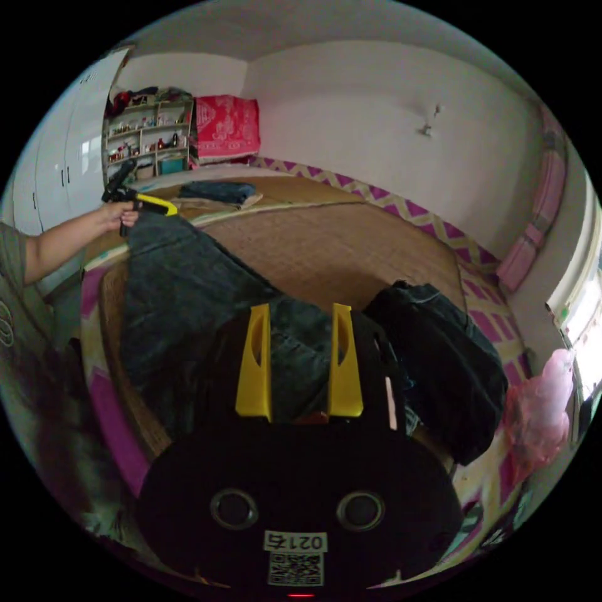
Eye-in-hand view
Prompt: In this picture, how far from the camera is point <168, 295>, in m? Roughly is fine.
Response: The camera is 0.31 m from point <168, 295>.

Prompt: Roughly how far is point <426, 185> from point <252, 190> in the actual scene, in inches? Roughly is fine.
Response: About 61 in, straight-line.

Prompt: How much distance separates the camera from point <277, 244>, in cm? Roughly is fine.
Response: It's roughly 53 cm from the lens.

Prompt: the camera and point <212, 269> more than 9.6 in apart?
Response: Yes.

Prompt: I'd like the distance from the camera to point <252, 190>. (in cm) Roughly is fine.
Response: Estimated at 72 cm.

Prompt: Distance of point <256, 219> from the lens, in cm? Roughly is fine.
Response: Looks like 64 cm.

